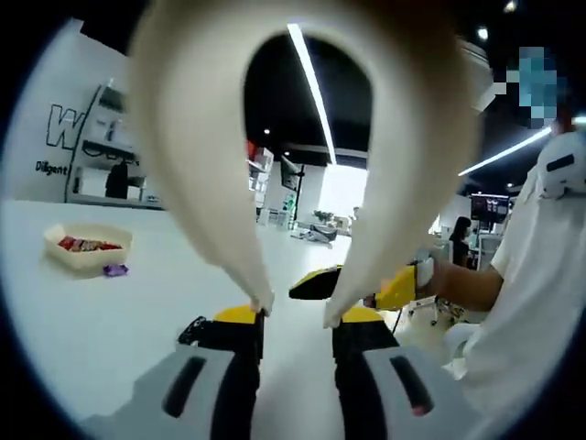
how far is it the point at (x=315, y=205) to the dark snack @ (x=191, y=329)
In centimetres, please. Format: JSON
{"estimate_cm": 508.5}
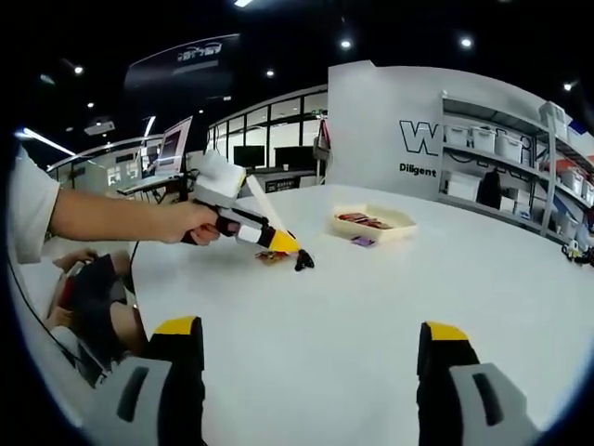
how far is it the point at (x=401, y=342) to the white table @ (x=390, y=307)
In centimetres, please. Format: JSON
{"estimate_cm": 5.5}
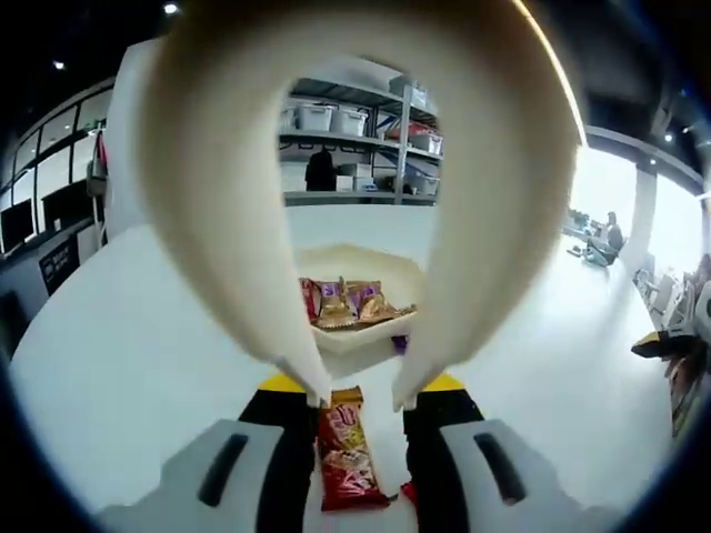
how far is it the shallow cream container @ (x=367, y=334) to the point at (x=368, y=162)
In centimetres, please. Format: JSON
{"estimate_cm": 290.2}
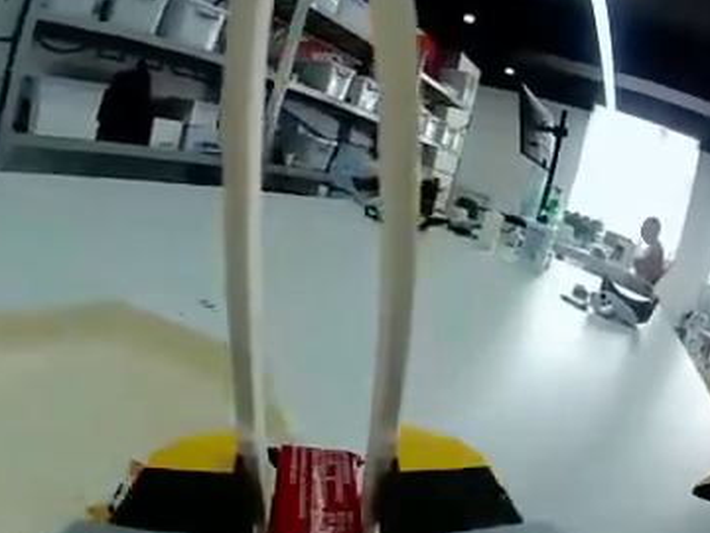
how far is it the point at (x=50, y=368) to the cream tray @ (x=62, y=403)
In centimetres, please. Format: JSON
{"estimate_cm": 3.4}
